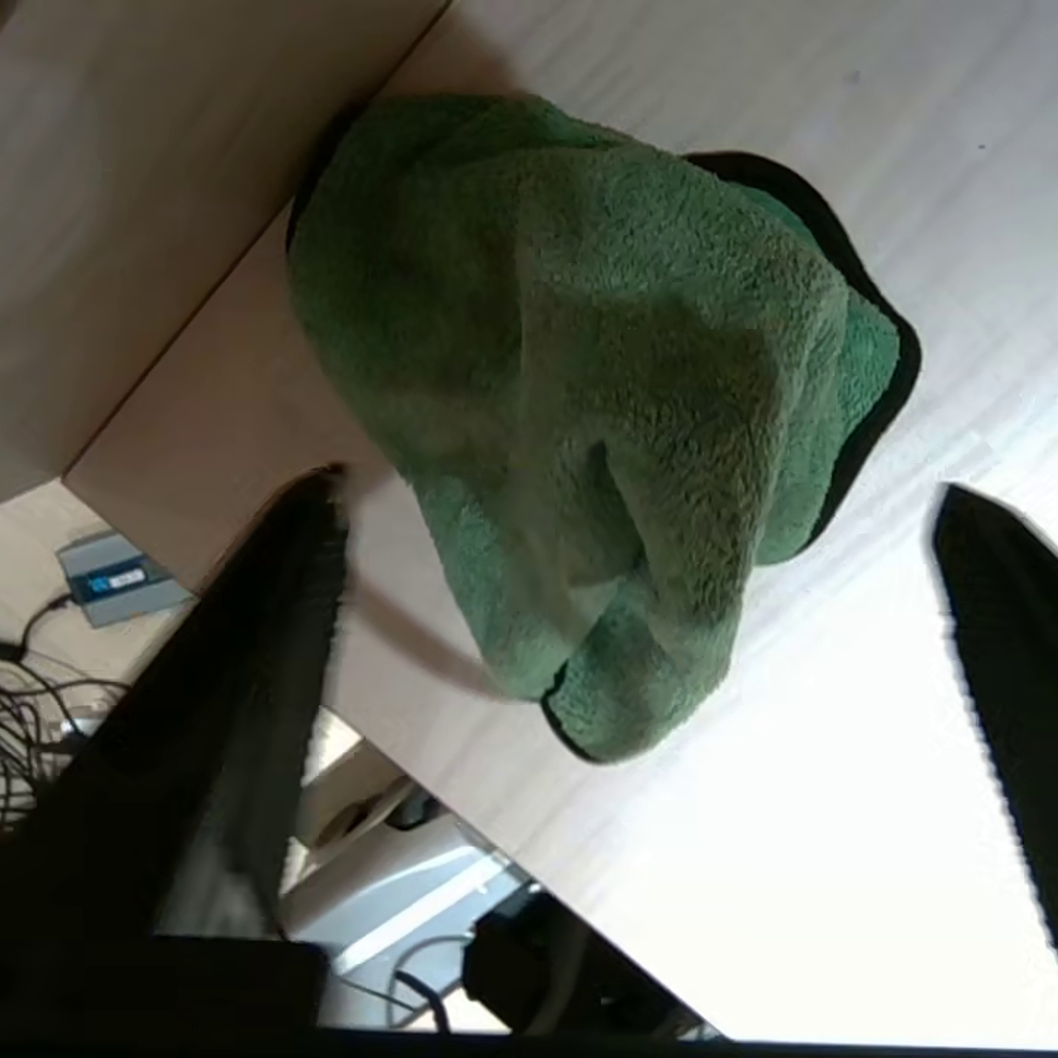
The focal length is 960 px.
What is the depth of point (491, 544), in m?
0.25
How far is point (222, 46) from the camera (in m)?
0.17
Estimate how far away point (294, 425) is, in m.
0.28
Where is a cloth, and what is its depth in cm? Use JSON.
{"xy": [598, 382], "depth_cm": 17.8}
